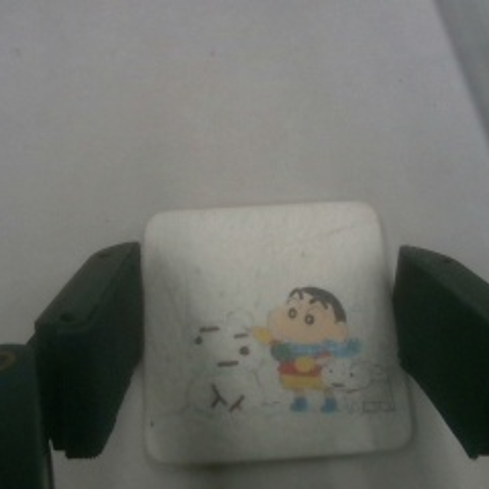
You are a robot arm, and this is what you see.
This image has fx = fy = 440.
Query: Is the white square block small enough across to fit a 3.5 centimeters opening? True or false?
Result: False
